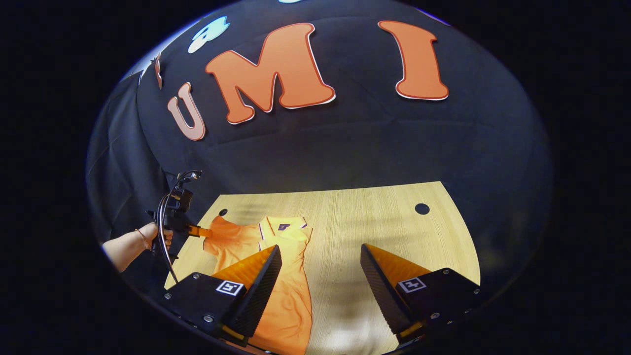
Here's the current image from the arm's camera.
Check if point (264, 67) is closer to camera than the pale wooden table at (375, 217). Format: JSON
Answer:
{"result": true}
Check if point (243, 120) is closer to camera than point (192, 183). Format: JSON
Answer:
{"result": true}
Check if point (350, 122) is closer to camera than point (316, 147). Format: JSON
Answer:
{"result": true}
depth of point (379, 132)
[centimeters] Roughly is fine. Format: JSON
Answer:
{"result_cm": 41}
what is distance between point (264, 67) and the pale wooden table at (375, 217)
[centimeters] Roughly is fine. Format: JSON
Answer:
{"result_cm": 62}
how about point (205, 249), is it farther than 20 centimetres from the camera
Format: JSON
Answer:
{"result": true}
